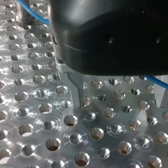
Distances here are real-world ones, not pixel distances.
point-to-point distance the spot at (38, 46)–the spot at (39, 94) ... 5.6 centimetres
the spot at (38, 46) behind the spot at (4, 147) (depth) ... 6.7 centimetres
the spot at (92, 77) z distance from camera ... 17.6 centimetres
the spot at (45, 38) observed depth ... 20.6 centimetres
